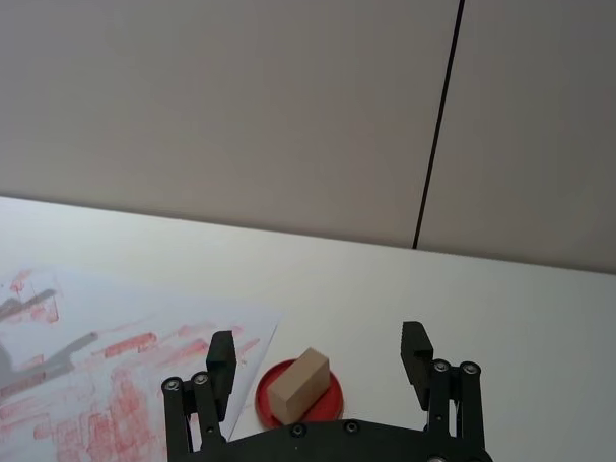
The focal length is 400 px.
Camera distance of the stamp at column 297, row 384, in inches? Roughly is fine.
10 inches from the camera.
Relative to the spot at pixel column 571, row 397, how far back does the spot at pixel column 357, row 288 sit, in inches? Roughly is fine.
That's about 4 inches.
What is the depth value of the spot at pixel column 348, row 227, in inches? Roughly is fine.
Its depth is about 18 inches.
Say the depth of the spot at pixel column 264, row 306. (Unit: inches) Roughly is fine.
Maybe 15 inches.
How far back from the lens is the spot at pixel column 25, row 376, in inches? Roughly is fine.
13 inches, roughly.
Tell me if the spot at pixel column 279, row 221 is beyond 40 inches from the camera.
No.
For the log: distance between the spot at pixel column 357, row 288 and the stamp at column 297, row 384, in inches? Roughly is fine.
6 inches
What distance is there between the spot at pixel column 348, row 227 and the spot at pixel column 378, row 139, in inches? Roughly is fine.
Close to 4 inches.
